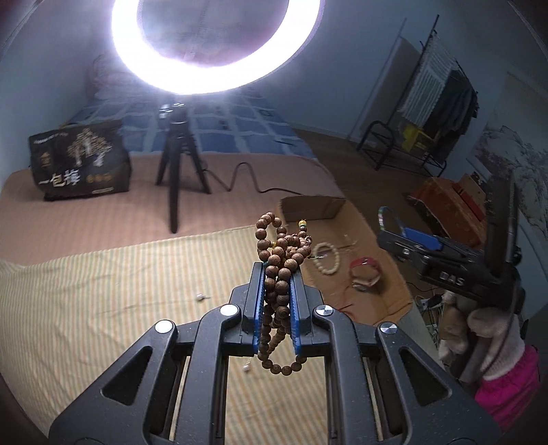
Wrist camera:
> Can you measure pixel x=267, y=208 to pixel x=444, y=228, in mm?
The distance is about 1499 millimetres.
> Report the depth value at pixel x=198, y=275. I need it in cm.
28.6 centimetres, roughly.
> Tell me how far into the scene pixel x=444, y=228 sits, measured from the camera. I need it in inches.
Somewhere near 47.2 inches.
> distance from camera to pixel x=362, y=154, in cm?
I'd say 188.3 centimetres.
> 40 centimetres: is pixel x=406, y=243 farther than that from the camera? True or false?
false
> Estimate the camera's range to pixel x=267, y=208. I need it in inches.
Somewhere near 17.1 inches.
